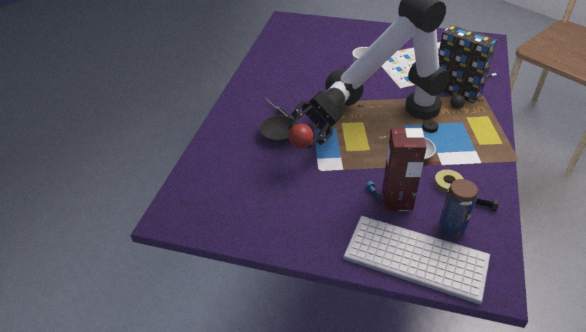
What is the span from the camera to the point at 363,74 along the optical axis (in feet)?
4.56

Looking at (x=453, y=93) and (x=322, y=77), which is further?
(x=322, y=77)

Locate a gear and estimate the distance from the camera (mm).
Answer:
(430,126), 1420 mm

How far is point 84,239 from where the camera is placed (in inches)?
79.60

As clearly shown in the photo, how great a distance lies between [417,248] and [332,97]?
495mm

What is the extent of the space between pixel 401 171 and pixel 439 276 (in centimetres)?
24.3

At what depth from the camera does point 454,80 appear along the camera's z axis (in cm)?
151.4

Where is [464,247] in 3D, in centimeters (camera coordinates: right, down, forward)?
(38.8, 18.5, 110.7)

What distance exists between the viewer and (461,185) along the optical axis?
1076mm

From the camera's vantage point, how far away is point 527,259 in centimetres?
189.3

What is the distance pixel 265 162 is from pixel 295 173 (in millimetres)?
95

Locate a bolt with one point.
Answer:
(488, 203)

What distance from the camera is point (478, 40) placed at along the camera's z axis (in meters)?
1.41

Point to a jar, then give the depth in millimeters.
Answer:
(458,207), 1072 millimeters

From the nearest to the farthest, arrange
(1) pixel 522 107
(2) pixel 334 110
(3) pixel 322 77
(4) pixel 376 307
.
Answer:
(2) pixel 334 110 → (3) pixel 322 77 → (4) pixel 376 307 → (1) pixel 522 107

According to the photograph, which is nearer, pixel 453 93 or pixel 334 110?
pixel 334 110

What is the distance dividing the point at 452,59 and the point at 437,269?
0.71m

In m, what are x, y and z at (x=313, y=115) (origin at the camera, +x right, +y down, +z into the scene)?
(0.056, -0.137, 1.341)

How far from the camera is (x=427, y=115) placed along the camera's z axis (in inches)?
57.12

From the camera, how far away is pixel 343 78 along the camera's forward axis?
1.44 metres
